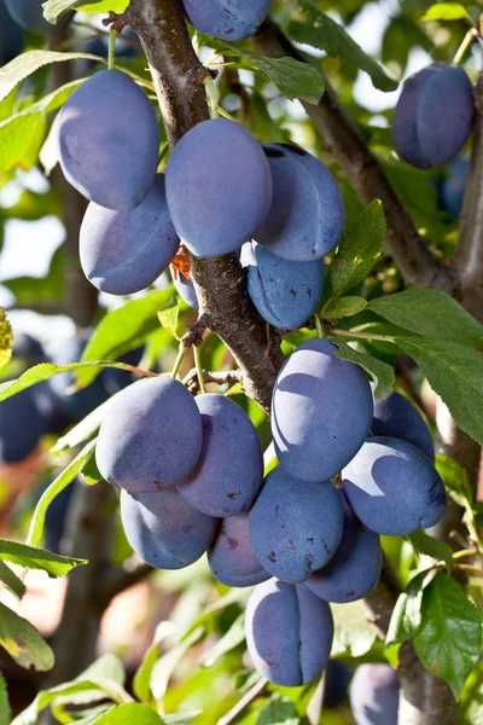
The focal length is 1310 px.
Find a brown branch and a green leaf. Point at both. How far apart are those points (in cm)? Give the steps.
Brown branch: at (362, 173), depth ≈ 58.3 cm
Green leaf: at (338, 45), depth ≈ 56.6 cm
Offset across the image ≈ 5.4 cm
Depth offset = 58.3 − 56.6 = 1.7 cm
Distance = √(offset across the image² + depth offset²) = √(5.4² + 1.7²) = 5.7 cm
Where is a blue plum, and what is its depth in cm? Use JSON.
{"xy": [319, 411], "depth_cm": 40.7}
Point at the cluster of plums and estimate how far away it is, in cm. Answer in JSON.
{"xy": [281, 509], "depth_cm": 42.8}
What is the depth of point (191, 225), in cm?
37.2
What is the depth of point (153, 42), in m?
0.38
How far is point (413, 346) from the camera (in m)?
0.46
